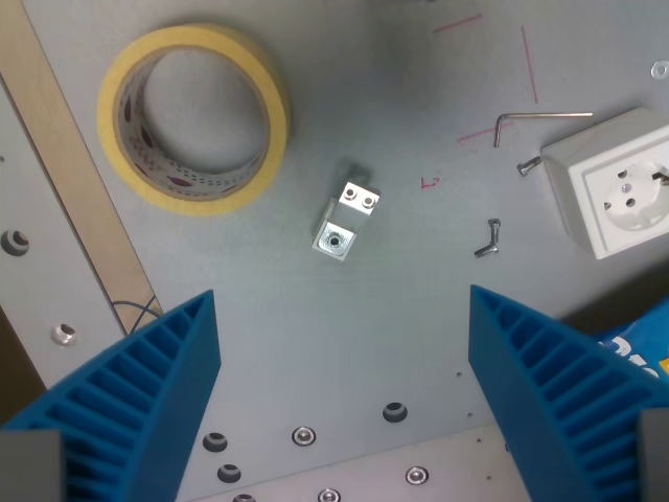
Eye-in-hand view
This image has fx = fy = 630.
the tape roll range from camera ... 16 inches
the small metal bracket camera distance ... 16 inches
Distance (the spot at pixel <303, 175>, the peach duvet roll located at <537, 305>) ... Not in this picture
